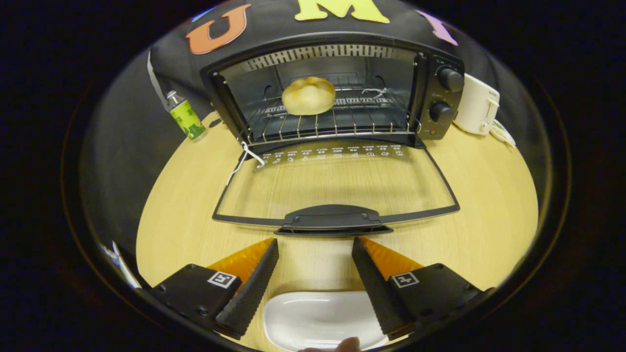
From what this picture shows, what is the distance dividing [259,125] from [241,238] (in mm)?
206

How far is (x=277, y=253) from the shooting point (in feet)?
0.448

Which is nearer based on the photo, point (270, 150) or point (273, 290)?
point (273, 290)

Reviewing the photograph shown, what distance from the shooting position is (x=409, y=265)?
7.9 cm

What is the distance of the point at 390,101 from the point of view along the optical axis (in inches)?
8.81

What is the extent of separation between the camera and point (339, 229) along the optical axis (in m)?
0.115

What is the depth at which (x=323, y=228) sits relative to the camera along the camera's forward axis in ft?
0.380

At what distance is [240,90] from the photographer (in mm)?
177

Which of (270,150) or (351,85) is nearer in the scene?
(270,150)

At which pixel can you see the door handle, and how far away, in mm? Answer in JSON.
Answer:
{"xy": [332, 220], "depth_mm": 118}

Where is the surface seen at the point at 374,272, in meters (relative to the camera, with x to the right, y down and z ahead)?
(0.037, 0.070, 0.080)

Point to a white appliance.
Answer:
(477,104)

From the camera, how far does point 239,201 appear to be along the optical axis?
0.673 ft

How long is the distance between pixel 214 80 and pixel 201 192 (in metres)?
0.220

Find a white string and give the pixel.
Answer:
[255, 156]

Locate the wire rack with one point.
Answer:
(342,122)

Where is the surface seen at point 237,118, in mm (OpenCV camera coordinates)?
(-113, -98, 187)

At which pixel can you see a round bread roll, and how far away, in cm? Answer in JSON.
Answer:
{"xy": [308, 96], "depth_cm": 16.7}

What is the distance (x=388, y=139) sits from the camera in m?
0.179

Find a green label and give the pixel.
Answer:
(186, 116)

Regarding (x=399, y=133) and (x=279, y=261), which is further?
(x=399, y=133)

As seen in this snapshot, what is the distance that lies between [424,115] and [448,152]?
108 mm

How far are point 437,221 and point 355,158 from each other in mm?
152
